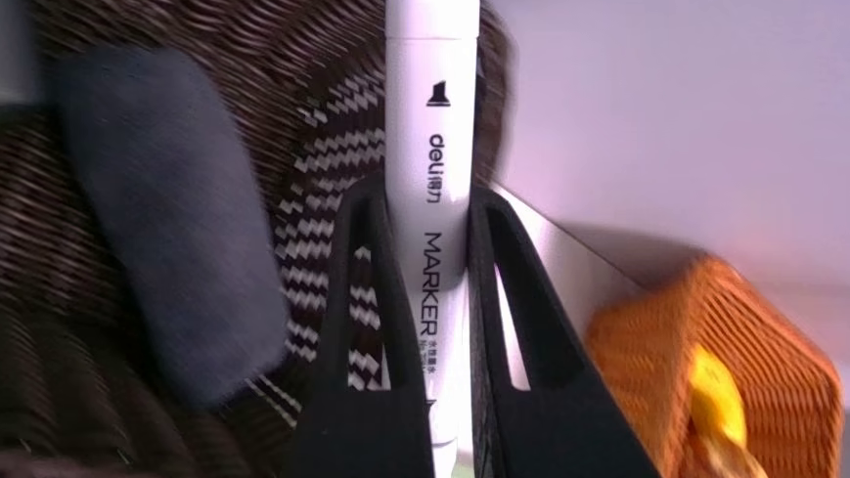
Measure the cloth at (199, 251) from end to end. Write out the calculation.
Real span ≈ 12.0 cm
Edges: (110, 46), (254, 376)
Span in the image = sqrt((254 - 110)^2 + (376 - 46)^2) = 360 px
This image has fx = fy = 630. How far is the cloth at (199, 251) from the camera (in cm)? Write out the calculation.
Depth = focal length * real span / span in the image = 630 * 12.0 / 360 = 21.0 cm
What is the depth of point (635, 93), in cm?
27.6
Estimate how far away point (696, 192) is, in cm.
34.4
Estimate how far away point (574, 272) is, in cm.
45.5
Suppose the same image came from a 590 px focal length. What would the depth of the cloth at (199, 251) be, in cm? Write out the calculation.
Depth = focal length * real span / span in the image = 590 * 12.0 / 360 = 19.7 cm
